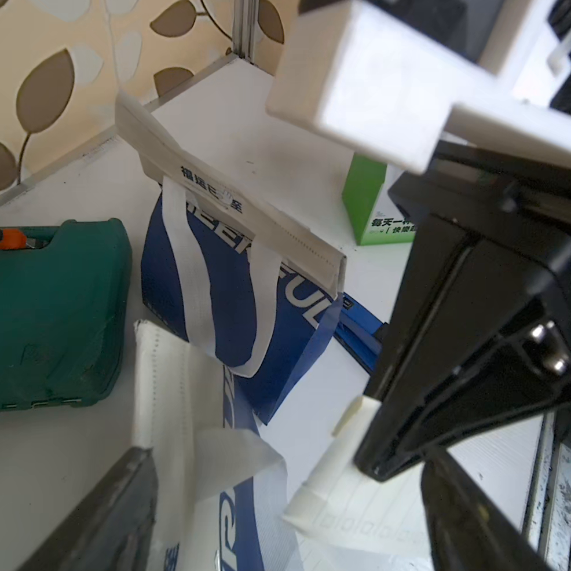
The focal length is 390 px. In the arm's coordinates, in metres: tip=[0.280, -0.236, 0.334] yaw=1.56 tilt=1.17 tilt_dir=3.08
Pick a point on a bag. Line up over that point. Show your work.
Bag: pixel (226, 286)
Where the gripper would land: (241, 560)
Error right in the picture: about -0.031 m
Error up in the picture: about 0.170 m
Picture right, in the arm's axes = (cos(yaw), sin(yaw)) = (cos(1.56), sin(1.56)) = (0.011, 1.000)
Picture up, in the arm's axes = (-sin(yaw), cos(yaw)) = (-1.000, 0.011)
Move = error right * picture right + error up * picture up = -0.031 * (0.011, 1.000) + 0.170 * (-1.000, 0.011) = (-0.170, -0.029) m
New position = tip + move = (0.280, -0.236) + (-0.170, -0.029) = (0.110, -0.265) m
Length of the move = sqrt((-0.170)^2 + (-0.029)^2) = 0.172 m
Already lined up (within 0.02 m)? 0.172 >= 0.02, so no
